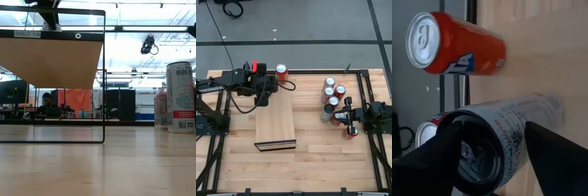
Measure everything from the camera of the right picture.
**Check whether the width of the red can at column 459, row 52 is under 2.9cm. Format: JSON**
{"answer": false}

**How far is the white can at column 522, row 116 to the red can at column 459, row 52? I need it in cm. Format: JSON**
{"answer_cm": 9.1}

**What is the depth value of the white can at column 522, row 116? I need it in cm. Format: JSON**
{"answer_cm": 13.5}

